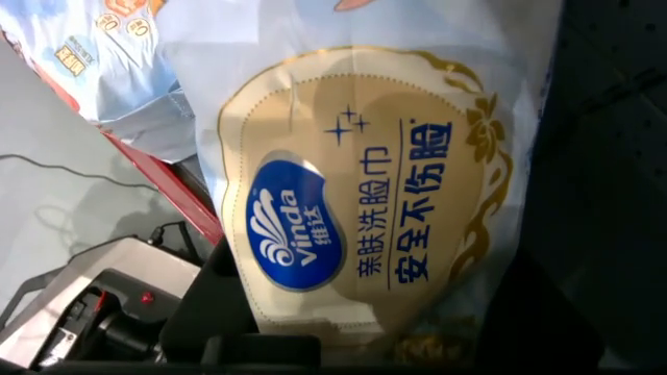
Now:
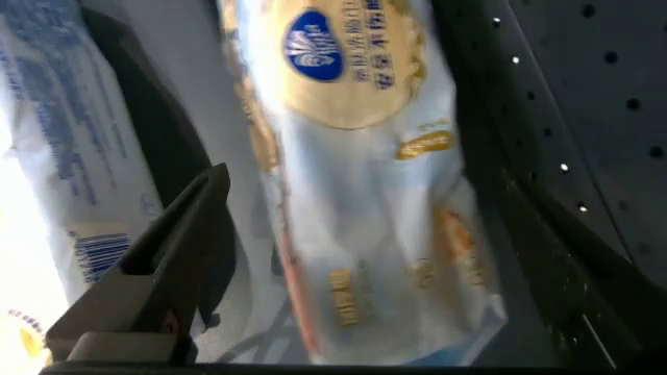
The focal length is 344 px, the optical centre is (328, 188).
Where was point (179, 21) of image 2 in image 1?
out of view
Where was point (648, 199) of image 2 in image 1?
out of view
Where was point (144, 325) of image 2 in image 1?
on the gripper
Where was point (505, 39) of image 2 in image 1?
out of view
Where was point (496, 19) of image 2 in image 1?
out of view
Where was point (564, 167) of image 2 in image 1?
out of view
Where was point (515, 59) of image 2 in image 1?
out of view
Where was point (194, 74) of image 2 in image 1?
out of view
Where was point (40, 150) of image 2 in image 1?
out of view
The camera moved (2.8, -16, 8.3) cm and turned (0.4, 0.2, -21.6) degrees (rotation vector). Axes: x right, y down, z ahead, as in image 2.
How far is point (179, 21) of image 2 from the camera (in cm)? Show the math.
In image 1: out of view, so can't triangulate
Depth by eye ≈ 21.9 cm
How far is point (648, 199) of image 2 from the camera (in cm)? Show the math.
In image 1: out of view, so can't triangulate
Depth by eye ≈ 17.4 cm
